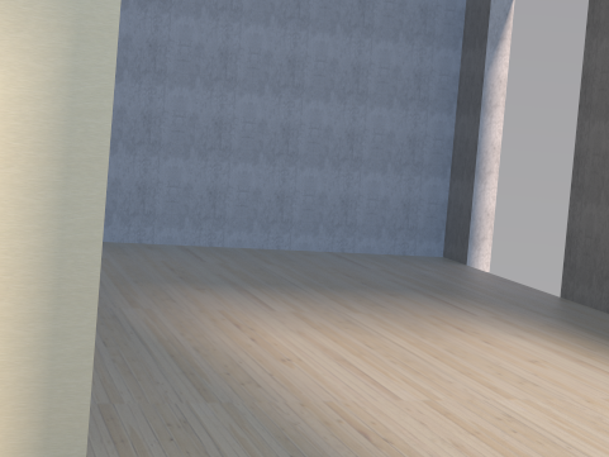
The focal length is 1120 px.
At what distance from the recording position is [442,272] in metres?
7.74

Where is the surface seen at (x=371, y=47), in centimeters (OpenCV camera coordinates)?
(50, -136, 840)

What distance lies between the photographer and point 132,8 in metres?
7.89

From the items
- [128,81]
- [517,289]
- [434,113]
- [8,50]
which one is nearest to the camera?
[8,50]

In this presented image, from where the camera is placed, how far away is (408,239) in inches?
341

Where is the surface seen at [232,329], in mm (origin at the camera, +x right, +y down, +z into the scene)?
(-316, 449, 5087)

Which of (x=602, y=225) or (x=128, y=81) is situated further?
(x=128, y=81)

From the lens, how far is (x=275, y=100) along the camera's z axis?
8.24 m

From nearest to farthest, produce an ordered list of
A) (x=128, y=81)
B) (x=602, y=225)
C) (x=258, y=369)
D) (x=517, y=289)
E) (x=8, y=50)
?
1. (x=8, y=50)
2. (x=258, y=369)
3. (x=602, y=225)
4. (x=517, y=289)
5. (x=128, y=81)

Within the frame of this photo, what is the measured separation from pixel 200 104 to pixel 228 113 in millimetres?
208

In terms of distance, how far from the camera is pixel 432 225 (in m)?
8.70

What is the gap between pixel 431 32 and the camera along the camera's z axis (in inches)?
335

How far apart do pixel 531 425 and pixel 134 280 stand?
3.13 meters

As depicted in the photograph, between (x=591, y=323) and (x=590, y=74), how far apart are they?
5.39 ft

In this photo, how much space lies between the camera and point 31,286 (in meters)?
2.74

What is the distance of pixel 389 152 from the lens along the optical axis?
8534 millimetres

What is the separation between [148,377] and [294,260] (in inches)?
149

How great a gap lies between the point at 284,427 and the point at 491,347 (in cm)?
181

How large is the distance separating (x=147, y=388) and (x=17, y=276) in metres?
1.28

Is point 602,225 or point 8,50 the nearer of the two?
point 8,50

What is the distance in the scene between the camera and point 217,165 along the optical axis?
8183mm

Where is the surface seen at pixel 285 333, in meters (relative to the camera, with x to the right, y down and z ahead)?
(-0.08, 0.47, 5.09)

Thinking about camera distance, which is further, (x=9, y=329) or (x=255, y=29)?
(x=255, y=29)
